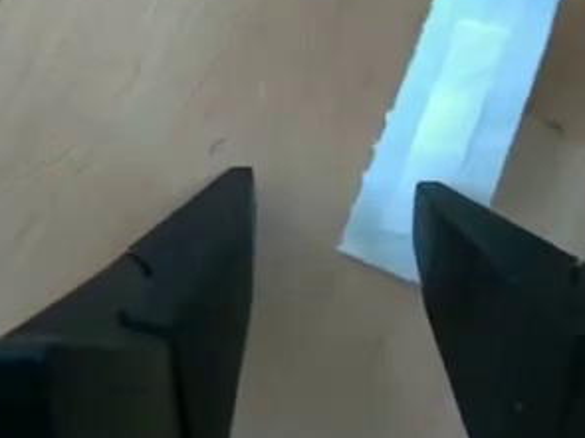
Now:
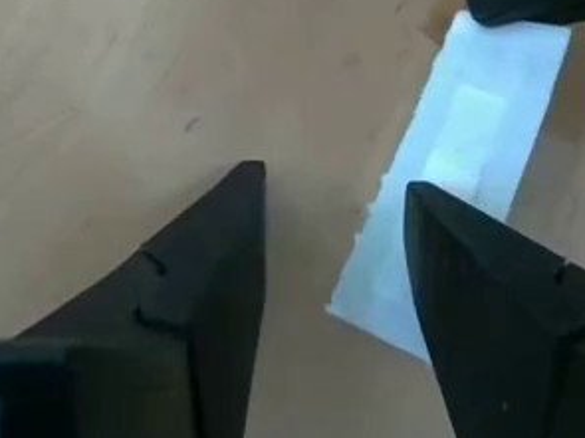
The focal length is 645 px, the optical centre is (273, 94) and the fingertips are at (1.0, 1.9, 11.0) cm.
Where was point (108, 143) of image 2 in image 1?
[136, 166]
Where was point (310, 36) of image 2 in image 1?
[326, 59]
